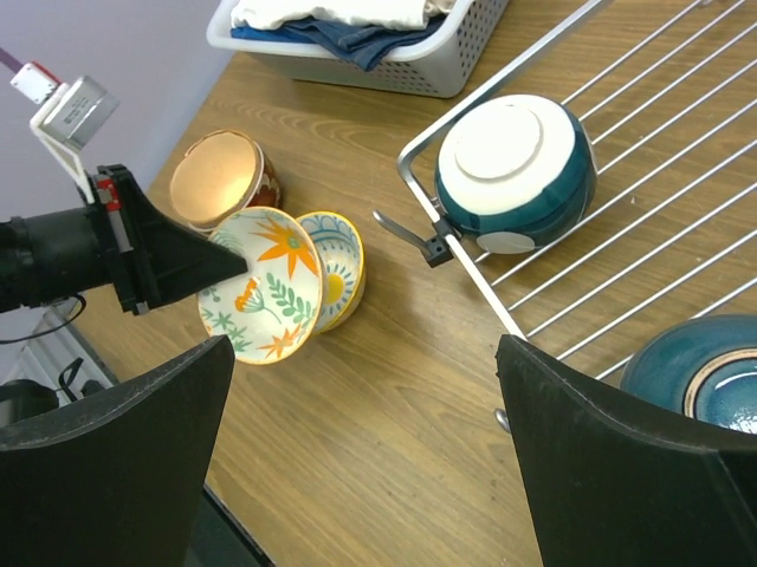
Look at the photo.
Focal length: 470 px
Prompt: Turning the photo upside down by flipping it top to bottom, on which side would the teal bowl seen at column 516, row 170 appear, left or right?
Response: Right

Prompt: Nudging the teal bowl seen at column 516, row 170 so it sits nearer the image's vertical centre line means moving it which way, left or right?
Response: Left

